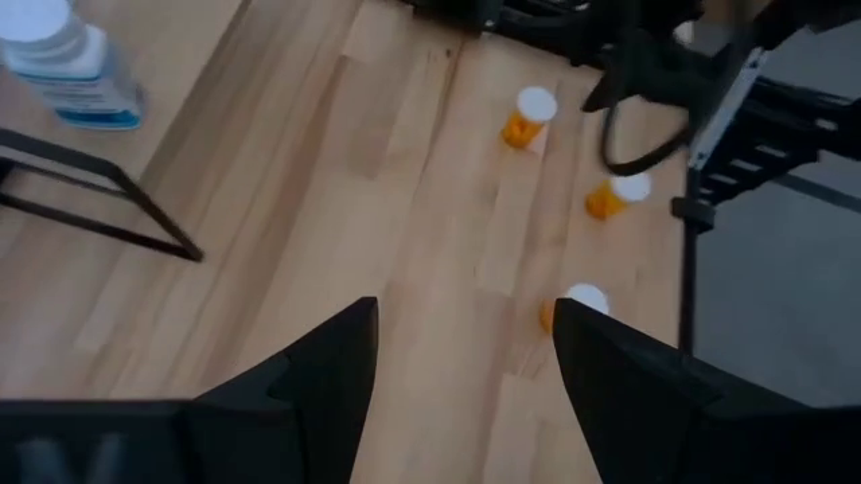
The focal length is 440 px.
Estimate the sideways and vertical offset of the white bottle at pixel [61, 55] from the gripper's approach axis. Left: 0.218 meters, then up: 0.073 meters.
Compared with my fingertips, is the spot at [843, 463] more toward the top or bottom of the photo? Bottom.
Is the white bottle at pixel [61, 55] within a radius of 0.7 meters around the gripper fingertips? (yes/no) Yes.
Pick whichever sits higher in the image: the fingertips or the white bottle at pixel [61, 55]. The white bottle at pixel [61, 55].
